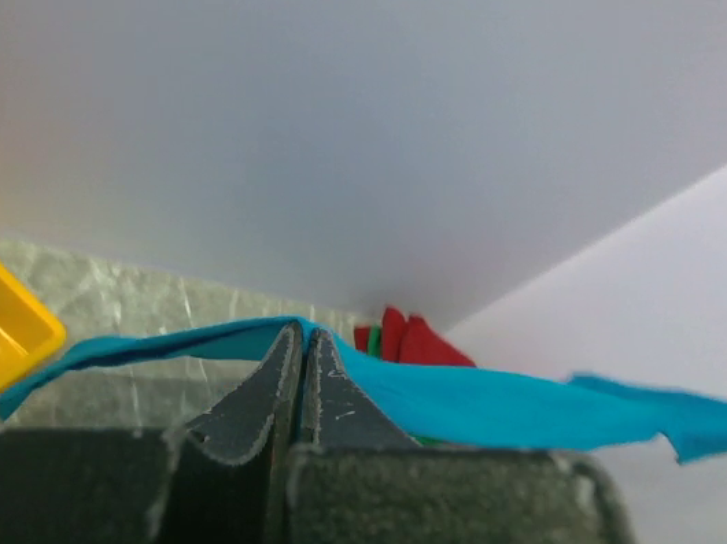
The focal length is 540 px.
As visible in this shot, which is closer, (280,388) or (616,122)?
(280,388)

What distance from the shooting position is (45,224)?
1.962 feet

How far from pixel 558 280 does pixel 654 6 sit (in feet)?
1.71

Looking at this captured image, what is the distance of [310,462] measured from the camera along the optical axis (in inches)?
1.29

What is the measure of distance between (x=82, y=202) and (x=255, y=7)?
30.0cm

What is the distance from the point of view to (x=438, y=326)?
111.8 centimetres

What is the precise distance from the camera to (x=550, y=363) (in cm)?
97.0

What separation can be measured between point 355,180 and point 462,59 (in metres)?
0.19

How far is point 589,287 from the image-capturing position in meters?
0.96

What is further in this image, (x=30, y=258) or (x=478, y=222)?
(x=478, y=222)

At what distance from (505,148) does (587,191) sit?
21.0 centimetres

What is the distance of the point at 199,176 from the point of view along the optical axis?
0.60 meters

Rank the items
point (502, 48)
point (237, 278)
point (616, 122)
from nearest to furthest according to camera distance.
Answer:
1. point (502, 48)
2. point (616, 122)
3. point (237, 278)

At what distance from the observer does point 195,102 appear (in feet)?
1.71

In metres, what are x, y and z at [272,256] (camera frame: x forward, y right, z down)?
(0.766, -0.132, -0.021)

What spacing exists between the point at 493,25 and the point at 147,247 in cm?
48.0

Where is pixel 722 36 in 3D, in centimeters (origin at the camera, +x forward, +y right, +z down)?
(62.9, 40.5, -26.7)

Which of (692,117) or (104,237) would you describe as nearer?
(104,237)

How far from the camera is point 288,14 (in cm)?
47.2

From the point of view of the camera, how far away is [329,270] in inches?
32.97

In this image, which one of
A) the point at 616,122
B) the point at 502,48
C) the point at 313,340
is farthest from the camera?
the point at 616,122

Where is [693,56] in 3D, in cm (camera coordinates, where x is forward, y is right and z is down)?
(64.7, 38.4, -25.1)

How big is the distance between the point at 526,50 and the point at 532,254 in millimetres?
454
